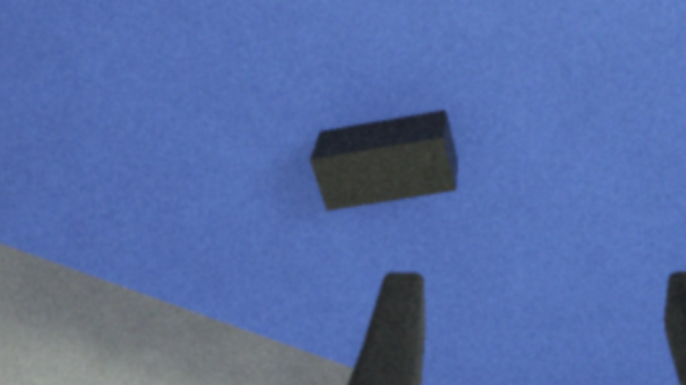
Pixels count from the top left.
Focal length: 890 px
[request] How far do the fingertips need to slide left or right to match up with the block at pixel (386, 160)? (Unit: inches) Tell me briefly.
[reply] Around 2.0 inches left.
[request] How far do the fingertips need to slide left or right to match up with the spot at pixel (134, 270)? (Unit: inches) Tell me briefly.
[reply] Around 7.5 inches left.
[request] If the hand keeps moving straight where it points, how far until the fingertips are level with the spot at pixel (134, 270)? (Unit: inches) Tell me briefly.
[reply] 11.0 inches.
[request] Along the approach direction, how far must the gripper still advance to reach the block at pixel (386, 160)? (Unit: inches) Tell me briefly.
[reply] Approximately 9.7 inches.
